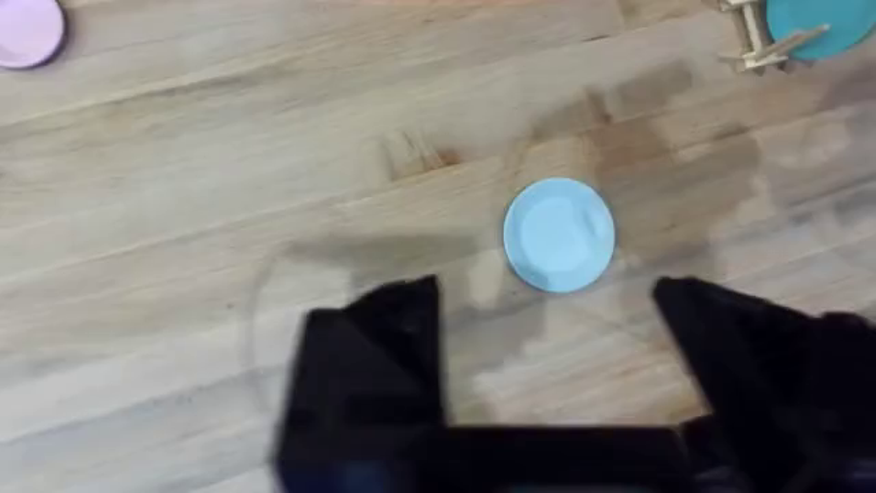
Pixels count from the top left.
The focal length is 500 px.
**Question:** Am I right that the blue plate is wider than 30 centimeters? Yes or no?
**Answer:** no

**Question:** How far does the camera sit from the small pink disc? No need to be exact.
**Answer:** It's about 45 centimeters away.

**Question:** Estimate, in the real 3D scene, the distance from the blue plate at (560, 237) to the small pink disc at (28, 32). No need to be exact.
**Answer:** The distance is about 53 centimeters.

